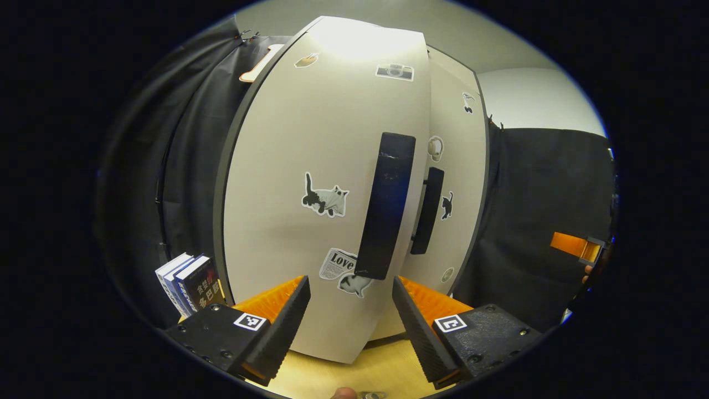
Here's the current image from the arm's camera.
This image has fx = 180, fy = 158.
Question: For this image, determine the depth of the point at (303,216).
Answer: The point at (303,216) sits about 210mm away.

Question: What depth does the camera see the point at (212,269) at?
Answer: The depth is 364mm.

Question: Based on this photo, what's the distance between the point at (212,269) and the point at (224,260)?
Answer: About 282mm.

Question: What depth does the camera see the point at (275,220) at?
Answer: Somewhere near 214mm.

